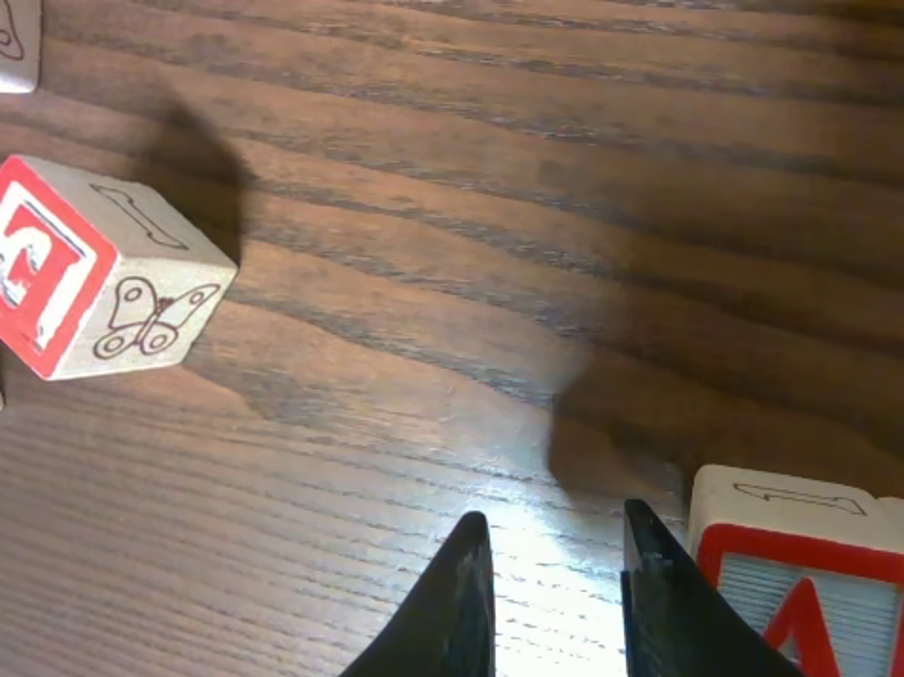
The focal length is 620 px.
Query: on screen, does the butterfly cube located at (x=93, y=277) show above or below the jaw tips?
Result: above
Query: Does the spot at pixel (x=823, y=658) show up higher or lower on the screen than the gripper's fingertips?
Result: lower
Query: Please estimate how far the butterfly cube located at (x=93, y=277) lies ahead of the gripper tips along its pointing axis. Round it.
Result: 3 centimetres
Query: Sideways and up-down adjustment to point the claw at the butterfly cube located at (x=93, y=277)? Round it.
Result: 8 centimetres left, 4 centimetres up
